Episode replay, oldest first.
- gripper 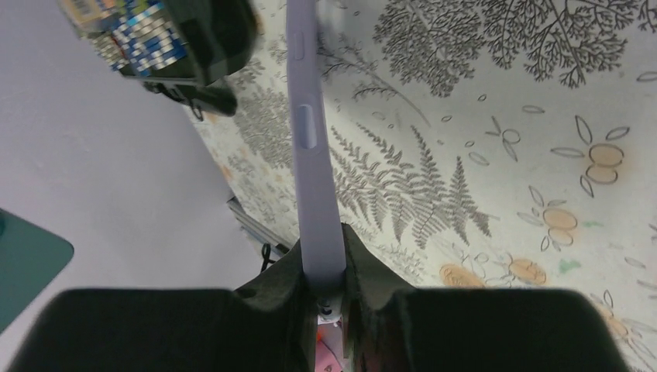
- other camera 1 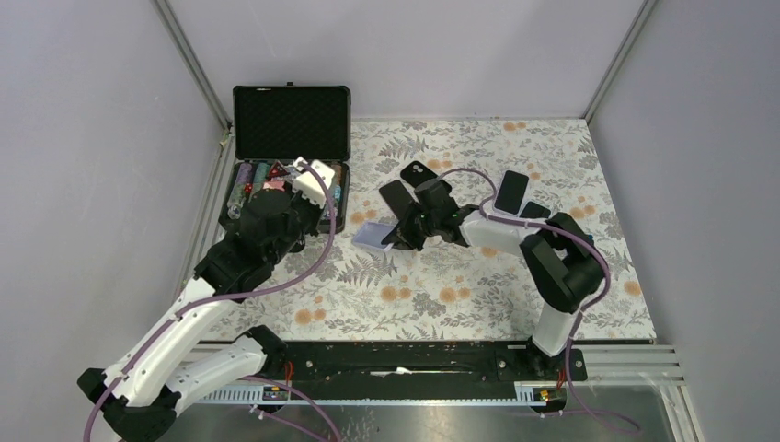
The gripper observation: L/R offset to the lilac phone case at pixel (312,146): left by 0.5 cm
